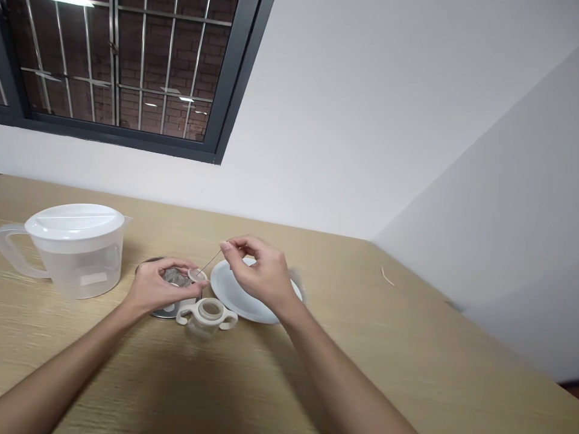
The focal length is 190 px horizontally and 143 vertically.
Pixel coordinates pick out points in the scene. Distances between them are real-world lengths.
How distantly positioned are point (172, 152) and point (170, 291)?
0.707 meters

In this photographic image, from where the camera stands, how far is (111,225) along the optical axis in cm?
21.7

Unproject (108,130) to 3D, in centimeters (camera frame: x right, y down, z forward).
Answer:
(-66.7, -45.9, 52.2)

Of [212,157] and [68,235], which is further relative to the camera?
[212,157]

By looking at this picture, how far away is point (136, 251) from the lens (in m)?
0.417

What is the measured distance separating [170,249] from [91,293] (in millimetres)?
247

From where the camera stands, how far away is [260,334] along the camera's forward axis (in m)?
0.363

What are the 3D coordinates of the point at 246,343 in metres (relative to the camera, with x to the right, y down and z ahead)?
(-0.072, 0.298, 0.334)

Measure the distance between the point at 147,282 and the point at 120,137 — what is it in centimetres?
79.1

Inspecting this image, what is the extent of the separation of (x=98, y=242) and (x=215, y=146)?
2.197 ft

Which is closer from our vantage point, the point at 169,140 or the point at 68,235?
the point at 68,235

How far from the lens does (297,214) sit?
1.183 m

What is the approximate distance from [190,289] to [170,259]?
66 millimetres

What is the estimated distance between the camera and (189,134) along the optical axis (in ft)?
4.687

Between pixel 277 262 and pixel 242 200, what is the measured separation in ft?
2.813

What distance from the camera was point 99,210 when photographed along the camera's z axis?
0.224m

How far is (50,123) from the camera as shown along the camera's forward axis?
438mm

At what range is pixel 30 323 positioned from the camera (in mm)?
167

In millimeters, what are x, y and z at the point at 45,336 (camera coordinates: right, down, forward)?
(-361, 255, 169)

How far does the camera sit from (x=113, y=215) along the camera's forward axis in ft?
0.746
